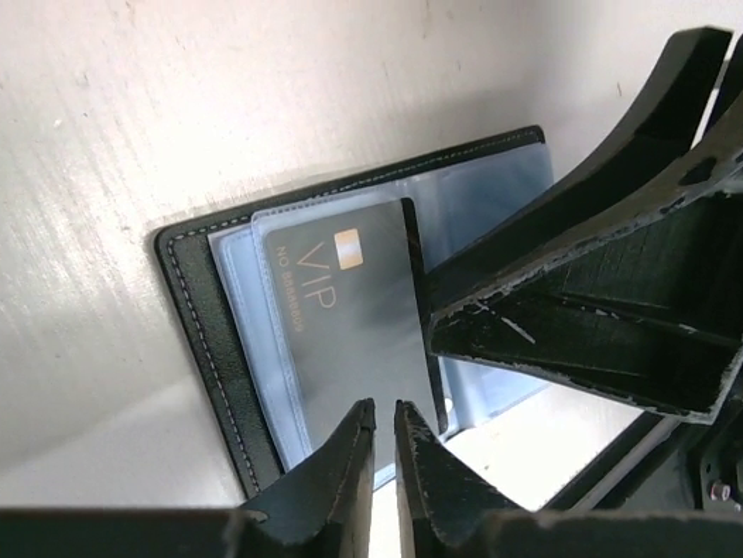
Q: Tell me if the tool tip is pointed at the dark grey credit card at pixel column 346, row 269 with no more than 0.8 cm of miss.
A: no
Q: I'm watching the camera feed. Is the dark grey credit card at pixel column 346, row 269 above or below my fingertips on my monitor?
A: above
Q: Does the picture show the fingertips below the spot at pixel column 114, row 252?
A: yes
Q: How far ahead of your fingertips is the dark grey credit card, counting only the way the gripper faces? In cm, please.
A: approximately 4.0 cm
